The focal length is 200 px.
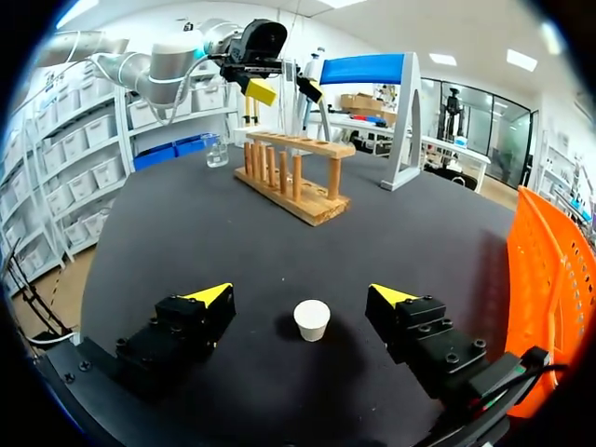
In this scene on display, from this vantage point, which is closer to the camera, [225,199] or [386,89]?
[225,199]

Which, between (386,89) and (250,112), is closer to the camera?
(250,112)

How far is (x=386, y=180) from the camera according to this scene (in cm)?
32.2

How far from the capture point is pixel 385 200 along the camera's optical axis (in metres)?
0.284

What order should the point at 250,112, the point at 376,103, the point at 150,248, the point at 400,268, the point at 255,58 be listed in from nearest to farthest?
the point at 400,268 → the point at 150,248 → the point at 255,58 → the point at 250,112 → the point at 376,103

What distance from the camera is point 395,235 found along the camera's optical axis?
21.0 centimetres

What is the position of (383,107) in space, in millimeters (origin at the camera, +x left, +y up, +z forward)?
(-1968, 2675, 3941)

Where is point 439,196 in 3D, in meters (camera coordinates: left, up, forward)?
(-0.255, 0.039, 0.300)

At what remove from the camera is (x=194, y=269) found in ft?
0.541

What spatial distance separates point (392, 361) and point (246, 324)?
0.104 meters

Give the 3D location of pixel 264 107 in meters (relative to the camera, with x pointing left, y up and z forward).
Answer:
(0.505, 1.499, 2.345)

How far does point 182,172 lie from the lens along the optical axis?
442 mm

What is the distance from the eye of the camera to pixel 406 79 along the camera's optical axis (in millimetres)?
245

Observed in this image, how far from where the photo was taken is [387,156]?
3.476 metres

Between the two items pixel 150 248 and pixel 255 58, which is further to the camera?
pixel 255 58

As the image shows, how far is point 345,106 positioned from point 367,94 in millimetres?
883

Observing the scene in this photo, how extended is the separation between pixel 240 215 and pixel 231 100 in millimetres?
2187

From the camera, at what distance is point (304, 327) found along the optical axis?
0.324ft

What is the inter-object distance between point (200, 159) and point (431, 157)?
3.511 metres

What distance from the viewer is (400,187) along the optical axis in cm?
33.0

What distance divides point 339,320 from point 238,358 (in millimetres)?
75

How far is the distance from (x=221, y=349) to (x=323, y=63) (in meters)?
0.552

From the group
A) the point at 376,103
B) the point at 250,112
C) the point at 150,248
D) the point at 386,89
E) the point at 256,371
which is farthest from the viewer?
the point at 386,89
